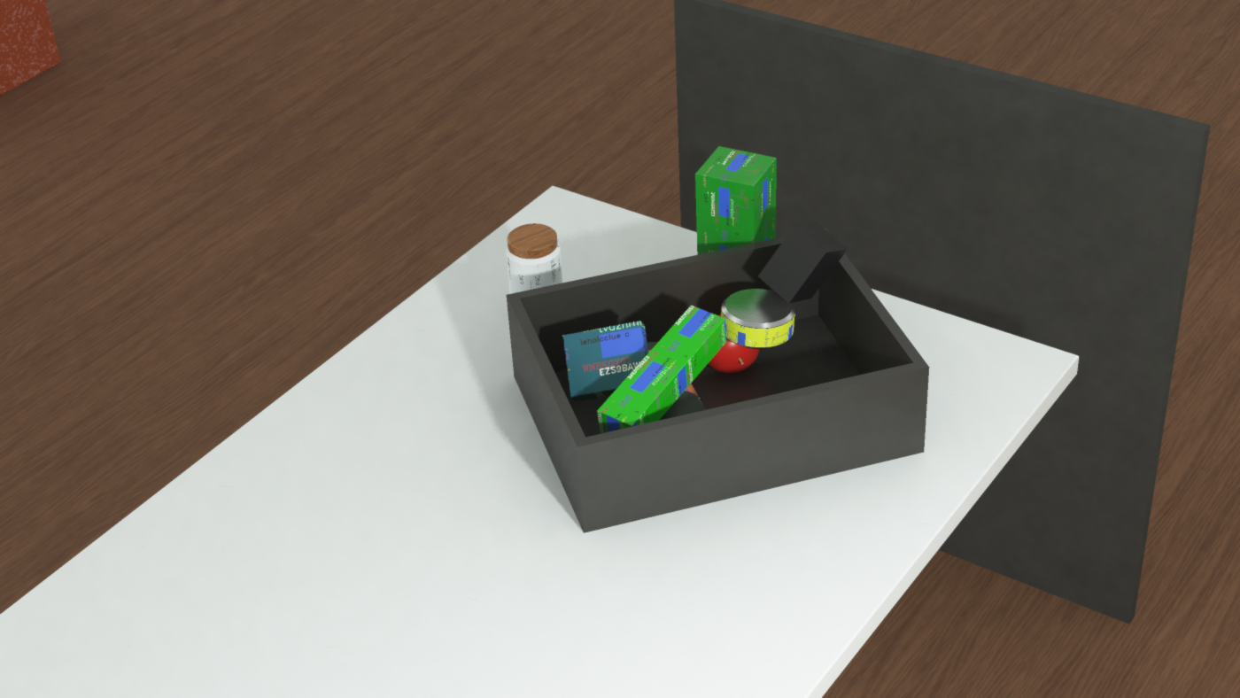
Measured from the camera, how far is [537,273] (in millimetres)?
2360

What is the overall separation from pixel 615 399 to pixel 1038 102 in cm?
81.5

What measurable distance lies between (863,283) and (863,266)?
25.44 inches

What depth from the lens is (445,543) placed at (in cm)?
209.7

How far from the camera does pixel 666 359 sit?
7.044 ft

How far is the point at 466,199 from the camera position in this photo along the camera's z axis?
4.035 metres

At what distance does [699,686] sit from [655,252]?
0.779 meters

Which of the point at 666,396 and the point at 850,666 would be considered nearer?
the point at 666,396

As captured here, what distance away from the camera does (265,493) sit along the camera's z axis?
2178 mm

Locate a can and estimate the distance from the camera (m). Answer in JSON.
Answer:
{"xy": [757, 319], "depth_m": 2.216}

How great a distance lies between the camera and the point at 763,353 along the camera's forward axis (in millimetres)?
2344

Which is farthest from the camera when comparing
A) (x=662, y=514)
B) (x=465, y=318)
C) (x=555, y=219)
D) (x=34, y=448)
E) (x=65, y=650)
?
(x=34, y=448)

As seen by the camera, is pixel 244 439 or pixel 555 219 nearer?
pixel 244 439

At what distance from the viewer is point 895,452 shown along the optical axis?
217.2 cm

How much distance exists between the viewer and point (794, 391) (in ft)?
6.858

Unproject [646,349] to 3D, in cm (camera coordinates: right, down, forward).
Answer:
(3.0, 0.1, 219.9)

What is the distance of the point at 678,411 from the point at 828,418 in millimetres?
170

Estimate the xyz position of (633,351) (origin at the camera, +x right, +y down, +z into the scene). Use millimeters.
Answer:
(15, 2, 2189)
